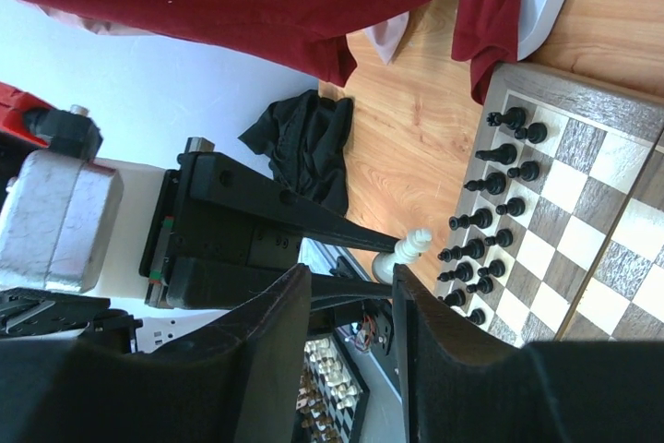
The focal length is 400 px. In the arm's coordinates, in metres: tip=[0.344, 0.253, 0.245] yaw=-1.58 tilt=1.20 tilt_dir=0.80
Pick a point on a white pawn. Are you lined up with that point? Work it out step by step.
White pawn: at (415, 245)
Going straight down, the gripper lands at: (641, 225)
Error right in the image ≈ -0.026 m
Error up in the image ≈ 0.000 m
Image right, in the arm's axes = (cos(yaw), sin(yaw)) = (cos(-1.58), sin(-1.58)) = (-0.009, -1.000)
Image up, in the arm's axes = (-sin(yaw), cos(yaw)) = (1.000, -0.009)
Move = error right × image right + error up × image up = -0.026 × (-0.009, -1.000) + 0.000 × (1.000, -0.009) = (0.000, 0.026) m
Goal = tip + move = (0.344, 0.253) + (0.000, 0.026) = (0.344, 0.279) m
Length of the move = √(0.000² + 0.026²) = 0.026 m
Lined up (within 0.02 m)? 0.026 ≥ 0.02, so no
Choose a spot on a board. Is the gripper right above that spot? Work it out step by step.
Board: at (605, 122)
Going straight down, the gripper lands at: (641, 225)
Error right in the image ≈ -0.027 m
Error up in the image ≈ 0.064 m
Image right, in the arm's axes = (cos(yaw), sin(yaw)) = (cos(-1.58), sin(-1.58)) = (-0.009, -1.000)
Image up, in the arm's axes = (-sin(yaw), cos(yaw)) = (1.000, -0.009)
Move = error right × image right + error up × image up = -0.027 × (-0.009, -1.000) + 0.064 × (1.000, -0.009) = (0.064, 0.026) m
Goal = tip + move = (0.344, 0.253) + (0.064, 0.026) = (0.408, 0.279) m
Length of the move = √(0.064² + 0.026²) = 0.069 m
Lined up (within 0.02 m)? 0.069 ≥ 0.02, so no
